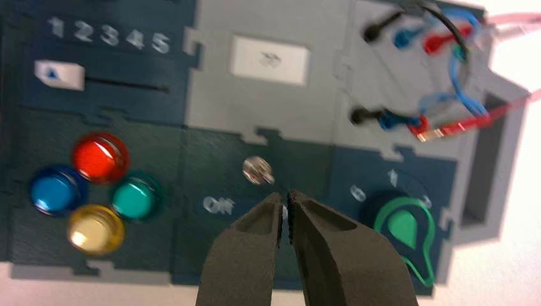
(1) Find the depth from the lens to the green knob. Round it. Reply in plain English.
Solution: The estimated depth of the green knob from the camera is 7 inches.
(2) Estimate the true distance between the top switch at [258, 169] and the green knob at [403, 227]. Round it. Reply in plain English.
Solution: The actual distance between the top switch and the green knob is close to 4 inches.
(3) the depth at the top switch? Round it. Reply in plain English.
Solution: The top switch sits 7 inches from the camera.
